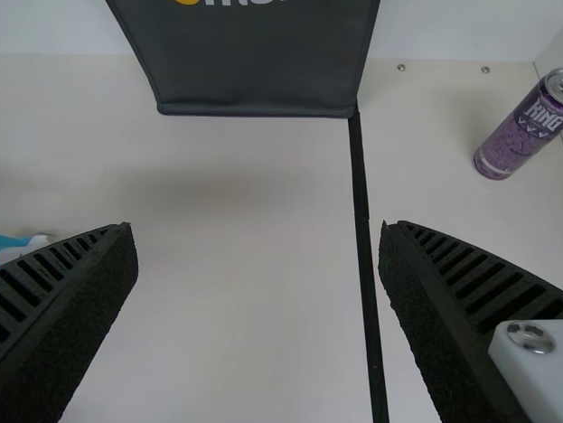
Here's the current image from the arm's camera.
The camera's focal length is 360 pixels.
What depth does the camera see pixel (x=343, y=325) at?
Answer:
16.4 in, roughly.
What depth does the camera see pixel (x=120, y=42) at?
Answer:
22.5 in, roughly.
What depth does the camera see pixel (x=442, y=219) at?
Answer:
18.7 in, roughly.
